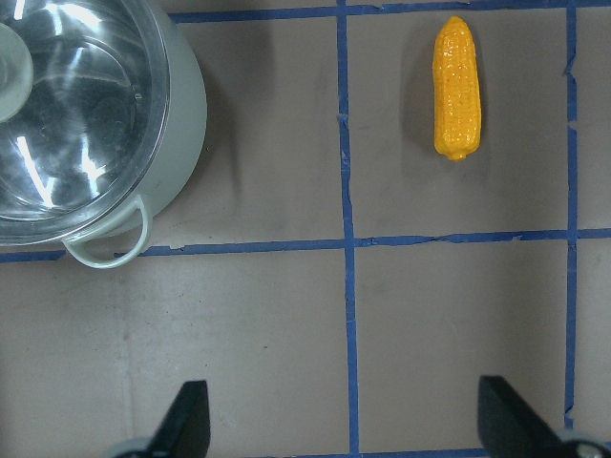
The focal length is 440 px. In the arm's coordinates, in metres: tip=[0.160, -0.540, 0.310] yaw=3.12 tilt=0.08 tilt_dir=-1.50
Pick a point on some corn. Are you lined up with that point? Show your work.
Corn: at (456, 85)
Going straight down, the gripper lands at: (322, 278)
Error right in the picture: about 0.130 m
Error up in the picture: about 0.189 m
Picture right, in the arm's axes = (cos(yaw), sin(yaw)) = (cos(3.12), sin(3.12)) = (-1.000, 0.022)
Picture up, in the arm's axes = (-sin(yaw), cos(yaw)) = (-0.022, -1.000)
Move = error right * picture right + error up * picture up = 0.130 * (-1.000, 0.022) + 0.189 * (-0.022, -1.000) = (-0.134, -0.186) m
Target = tip + move = (0.160, -0.540) + (-0.134, -0.186) = (0.026, -0.726) m
Distance to move = sqrt((-0.134)^2 + (-0.186)^2) = 0.229 m
Lined up (within 0.02 m)? 0.229 >= 0.02, so no
